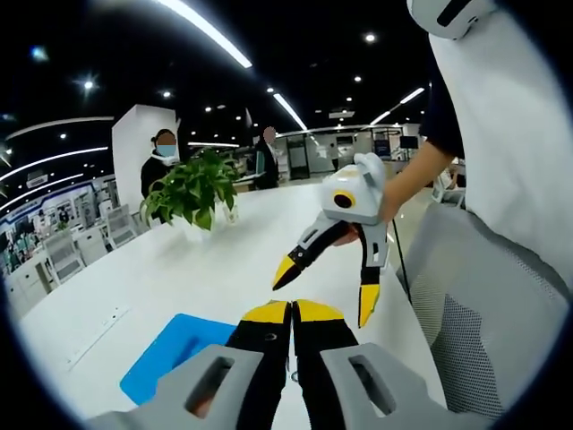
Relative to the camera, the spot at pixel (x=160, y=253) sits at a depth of 0.59 m.
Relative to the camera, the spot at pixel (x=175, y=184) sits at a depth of 0.55 m.
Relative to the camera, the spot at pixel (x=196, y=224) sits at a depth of 0.58 m.
